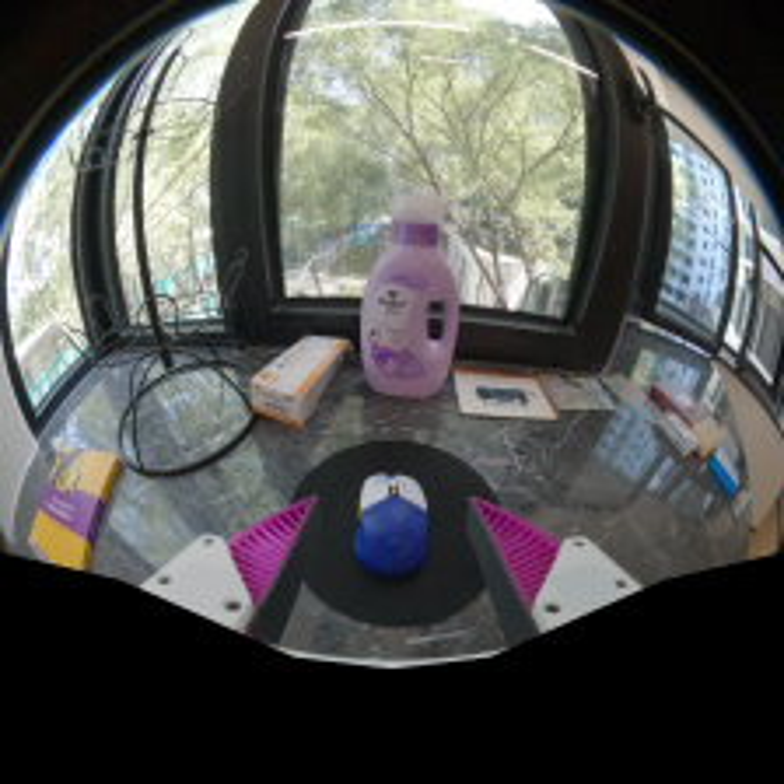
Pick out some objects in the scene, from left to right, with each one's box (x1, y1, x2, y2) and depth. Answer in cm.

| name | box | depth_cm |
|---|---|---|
| white orange box | [252, 336, 350, 427] | 36.2 |
| round black mouse pad | [294, 441, 497, 626] | 22.9 |
| blue computer mouse | [354, 472, 427, 578] | 22.5 |
| purple detergent bottle | [360, 192, 458, 399] | 40.0 |
| white picture card | [452, 368, 560, 420] | 45.1 |

